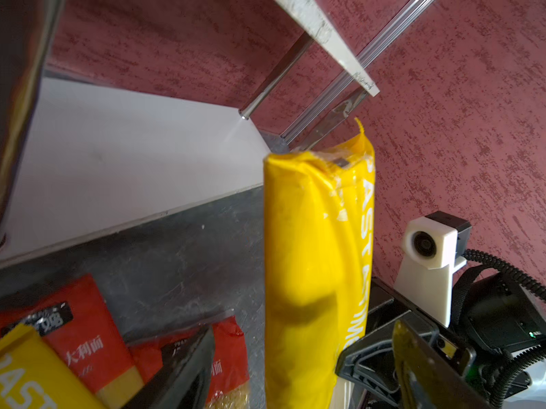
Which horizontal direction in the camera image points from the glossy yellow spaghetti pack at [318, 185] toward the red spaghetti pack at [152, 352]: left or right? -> Left
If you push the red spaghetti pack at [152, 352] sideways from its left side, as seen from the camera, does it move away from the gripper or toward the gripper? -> Toward the gripper
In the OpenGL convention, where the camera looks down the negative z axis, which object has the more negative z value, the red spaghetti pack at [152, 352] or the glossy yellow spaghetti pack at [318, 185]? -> The red spaghetti pack
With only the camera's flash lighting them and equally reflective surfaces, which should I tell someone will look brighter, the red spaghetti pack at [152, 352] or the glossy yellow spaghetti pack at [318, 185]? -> The glossy yellow spaghetti pack
